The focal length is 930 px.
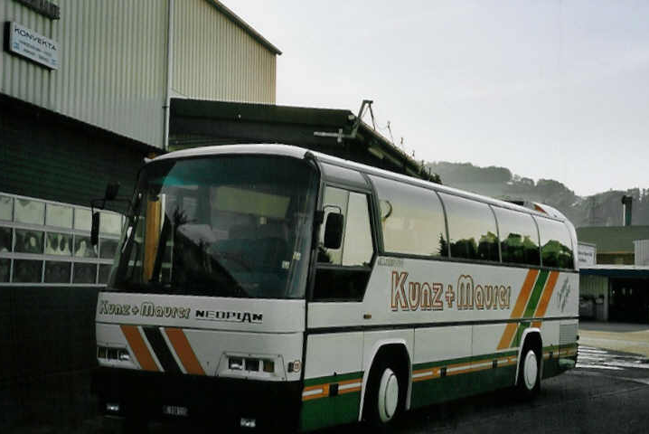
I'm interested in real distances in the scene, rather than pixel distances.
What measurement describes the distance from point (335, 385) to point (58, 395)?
5.14 m

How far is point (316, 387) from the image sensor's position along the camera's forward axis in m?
8.50

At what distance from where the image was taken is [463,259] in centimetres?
1172

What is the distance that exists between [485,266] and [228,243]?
4978mm

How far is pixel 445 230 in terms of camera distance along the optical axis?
11332 mm

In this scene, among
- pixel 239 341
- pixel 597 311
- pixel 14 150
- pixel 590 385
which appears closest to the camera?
pixel 239 341

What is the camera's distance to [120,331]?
8.76 meters

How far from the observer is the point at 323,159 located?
905cm

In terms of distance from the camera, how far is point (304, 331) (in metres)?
8.30

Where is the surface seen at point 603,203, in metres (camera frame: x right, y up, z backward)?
(17.76, 0.83, -58.91)

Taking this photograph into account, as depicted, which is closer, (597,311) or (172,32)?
(172,32)

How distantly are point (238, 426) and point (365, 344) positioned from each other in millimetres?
1813

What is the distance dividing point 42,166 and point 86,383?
3.33 meters

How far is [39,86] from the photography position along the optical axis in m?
13.4

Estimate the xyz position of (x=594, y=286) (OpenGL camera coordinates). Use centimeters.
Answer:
(1474, -378, -5049)

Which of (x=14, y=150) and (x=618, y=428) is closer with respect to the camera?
(x=618, y=428)

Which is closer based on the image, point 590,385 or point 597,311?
point 590,385

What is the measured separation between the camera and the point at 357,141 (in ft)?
60.2

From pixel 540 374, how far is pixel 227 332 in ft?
25.3

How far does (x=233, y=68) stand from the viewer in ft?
70.3

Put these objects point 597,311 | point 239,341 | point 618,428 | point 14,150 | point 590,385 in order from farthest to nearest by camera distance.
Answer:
point 597,311 → point 590,385 → point 14,150 → point 618,428 → point 239,341

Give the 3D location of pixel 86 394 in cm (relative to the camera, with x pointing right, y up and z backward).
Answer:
(-320, -239, -1246)

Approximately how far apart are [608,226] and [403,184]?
181ft
